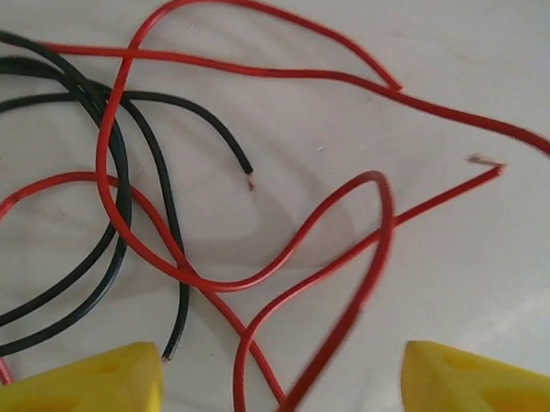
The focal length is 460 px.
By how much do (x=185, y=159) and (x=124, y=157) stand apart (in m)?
0.020

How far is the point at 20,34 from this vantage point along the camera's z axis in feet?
0.515

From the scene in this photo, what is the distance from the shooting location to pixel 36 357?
15.1 centimetres

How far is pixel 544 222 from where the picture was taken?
6.52 inches

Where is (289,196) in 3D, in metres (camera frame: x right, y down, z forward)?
(0.005, -0.003, 0.160)

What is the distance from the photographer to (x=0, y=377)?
14.9cm

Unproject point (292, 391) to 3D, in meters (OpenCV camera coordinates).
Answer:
(0.006, 0.063, 0.155)

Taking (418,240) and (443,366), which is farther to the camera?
(418,240)

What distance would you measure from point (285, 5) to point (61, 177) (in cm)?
10.0

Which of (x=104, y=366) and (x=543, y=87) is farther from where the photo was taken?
(x=543, y=87)

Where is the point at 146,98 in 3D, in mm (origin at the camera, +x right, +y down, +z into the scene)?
(-45, -37, 156)

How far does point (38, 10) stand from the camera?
158 mm

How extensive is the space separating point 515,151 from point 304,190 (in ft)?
0.262

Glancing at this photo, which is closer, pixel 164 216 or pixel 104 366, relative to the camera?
pixel 104 366

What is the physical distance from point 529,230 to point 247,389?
0.116 m

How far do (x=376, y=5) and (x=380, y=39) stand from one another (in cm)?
1.3

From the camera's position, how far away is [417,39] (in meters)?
0.166

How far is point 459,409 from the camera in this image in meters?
0.065

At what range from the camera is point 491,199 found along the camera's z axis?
0.540 feet

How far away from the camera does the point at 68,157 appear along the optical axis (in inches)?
6.13
